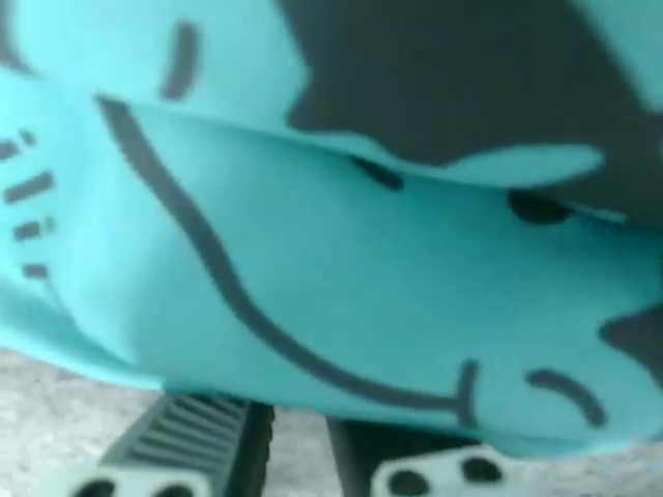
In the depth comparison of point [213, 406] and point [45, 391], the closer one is point [213, 406].
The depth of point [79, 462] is 7.2 inches.
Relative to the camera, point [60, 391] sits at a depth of 5.7 inches.
